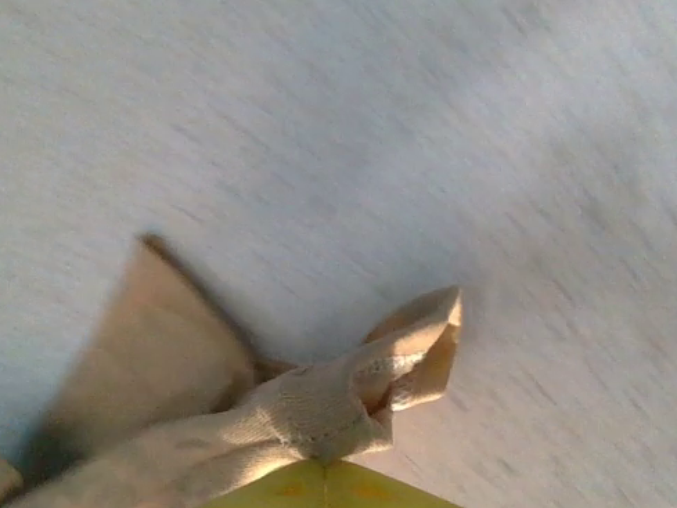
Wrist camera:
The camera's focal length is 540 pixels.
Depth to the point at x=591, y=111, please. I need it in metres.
about 0.183 metres
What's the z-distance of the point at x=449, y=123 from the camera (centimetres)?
about 20.2 centimetres
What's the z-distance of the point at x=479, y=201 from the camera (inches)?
about 7.9 inches
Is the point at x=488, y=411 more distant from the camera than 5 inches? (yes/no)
yes
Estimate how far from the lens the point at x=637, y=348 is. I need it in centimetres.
about 18.8 centimetres
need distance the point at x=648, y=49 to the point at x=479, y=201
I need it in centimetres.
about 6.9 centimetres
